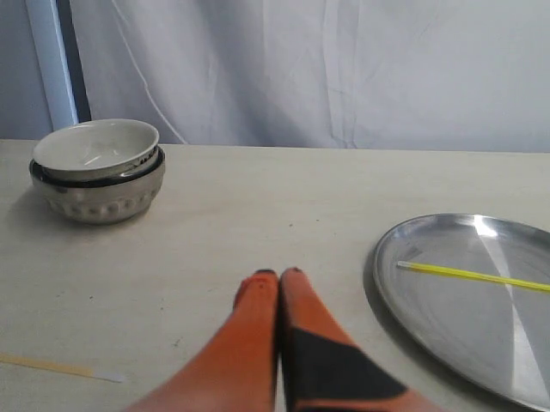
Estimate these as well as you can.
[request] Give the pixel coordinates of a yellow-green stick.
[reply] (473, 276)
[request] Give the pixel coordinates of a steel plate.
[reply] (447, 335)
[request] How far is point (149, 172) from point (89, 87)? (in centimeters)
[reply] 35.2 cm
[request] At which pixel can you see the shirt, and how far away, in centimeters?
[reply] no shirt in view
